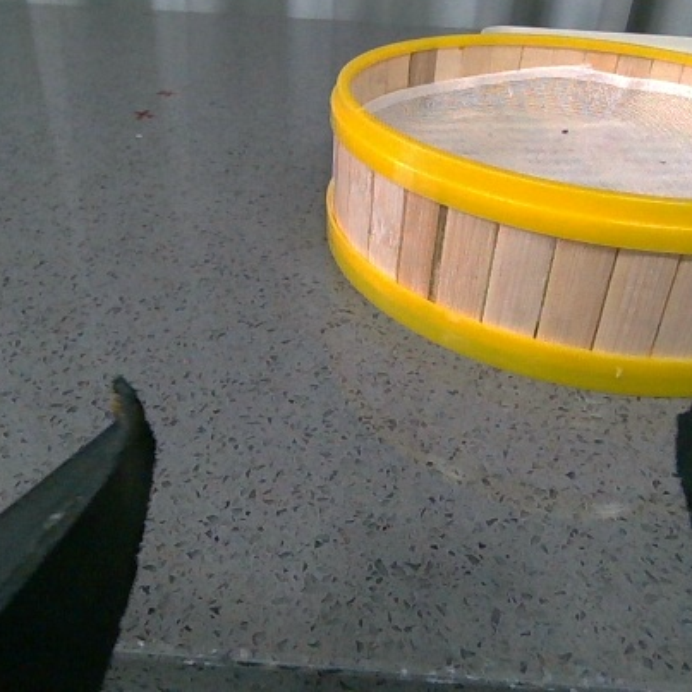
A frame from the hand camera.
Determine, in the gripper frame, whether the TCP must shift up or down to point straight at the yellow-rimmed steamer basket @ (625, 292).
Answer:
Down.
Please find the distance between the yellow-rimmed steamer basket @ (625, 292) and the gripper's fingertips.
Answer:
0.13 m.
